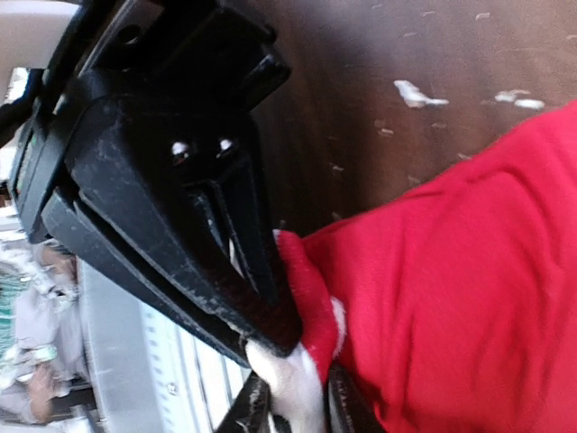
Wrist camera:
Where along the depth axis is the red fabric at pixel (453, 279), counting from the camera, in centimetres?
6.4 centimeters

Does the red fabric at pixel (453, 279) appear on the right-hand side relative to the gripper? Reply YES or NO.
YES

